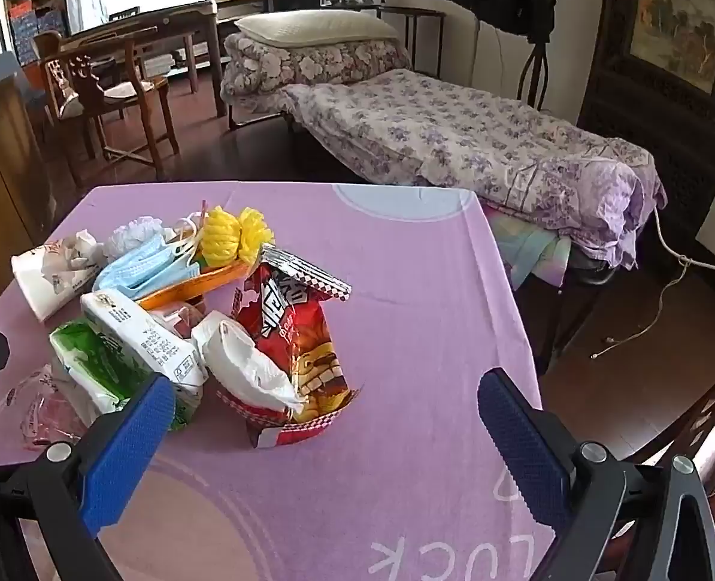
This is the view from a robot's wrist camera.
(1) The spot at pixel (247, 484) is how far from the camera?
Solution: 17.1 cm
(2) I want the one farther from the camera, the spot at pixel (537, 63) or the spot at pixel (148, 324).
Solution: the spot at pixel (537, 63)
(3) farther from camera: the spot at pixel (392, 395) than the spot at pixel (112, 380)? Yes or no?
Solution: yes
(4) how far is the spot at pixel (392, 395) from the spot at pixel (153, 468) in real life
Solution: 14.8 cm
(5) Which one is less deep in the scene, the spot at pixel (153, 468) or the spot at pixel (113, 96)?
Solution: the spot at pixel (153, 468)
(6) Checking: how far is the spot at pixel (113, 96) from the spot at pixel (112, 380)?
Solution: 139.8 cm
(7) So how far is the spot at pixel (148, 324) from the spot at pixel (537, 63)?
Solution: 155.7 cm
